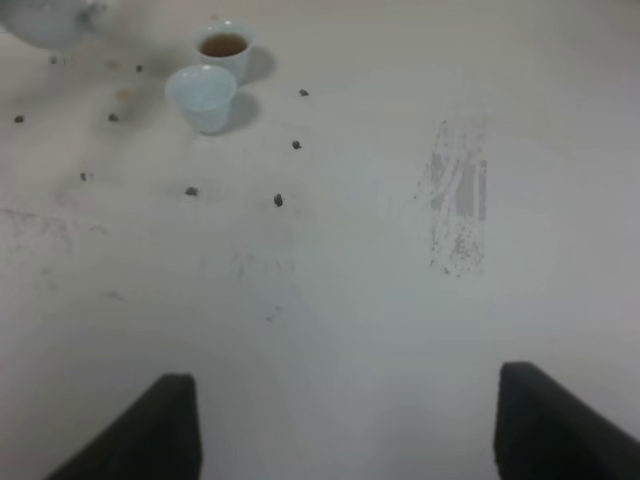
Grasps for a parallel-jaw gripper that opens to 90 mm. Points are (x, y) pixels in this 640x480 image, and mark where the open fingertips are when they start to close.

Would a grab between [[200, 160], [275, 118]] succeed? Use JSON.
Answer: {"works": false, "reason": "misses"}

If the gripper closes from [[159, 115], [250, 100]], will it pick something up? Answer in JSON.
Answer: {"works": true}

